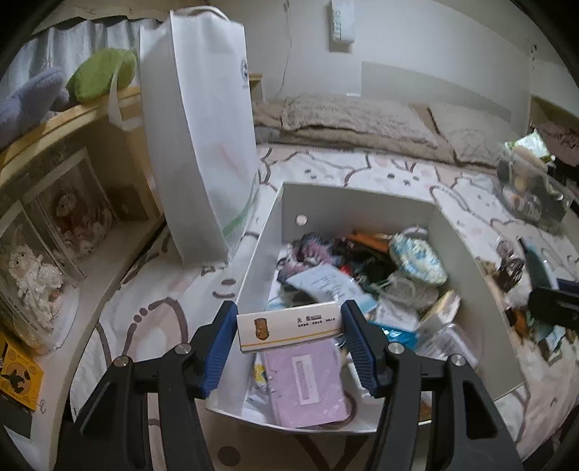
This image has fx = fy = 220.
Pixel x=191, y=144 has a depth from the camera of 224 millimeters.
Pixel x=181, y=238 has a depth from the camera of 312 millimeters.
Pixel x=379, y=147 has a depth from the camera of 755 millimeters.
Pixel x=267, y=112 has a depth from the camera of 799 millimeters.
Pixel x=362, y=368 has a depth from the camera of 77 millimeters.
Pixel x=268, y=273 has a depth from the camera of 275 millimeters.
